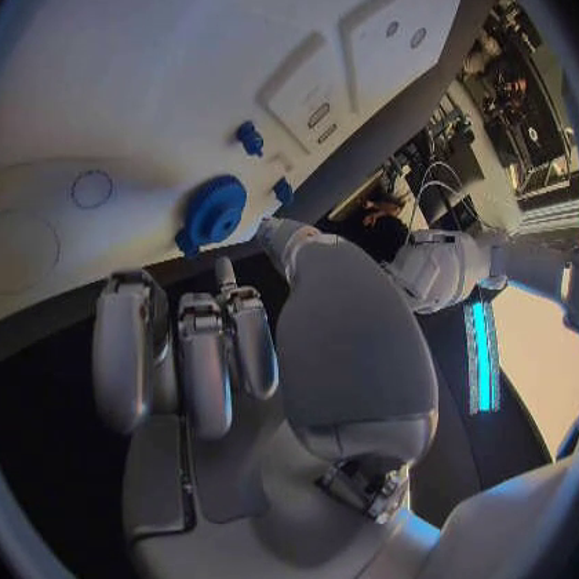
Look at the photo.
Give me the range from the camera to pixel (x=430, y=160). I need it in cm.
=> 56.7
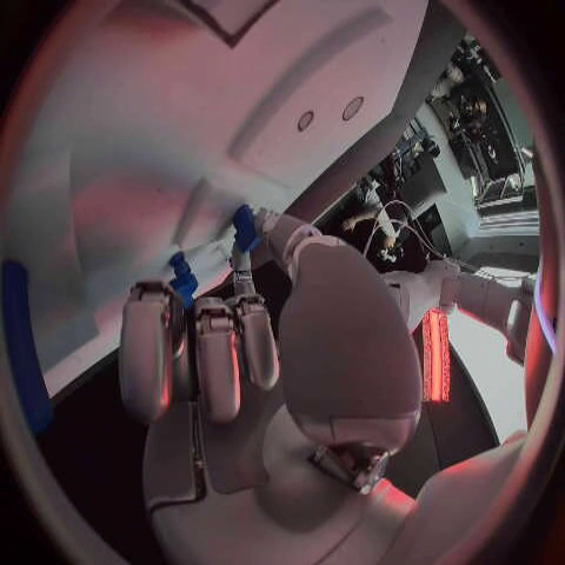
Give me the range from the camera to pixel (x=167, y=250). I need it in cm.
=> 10.1
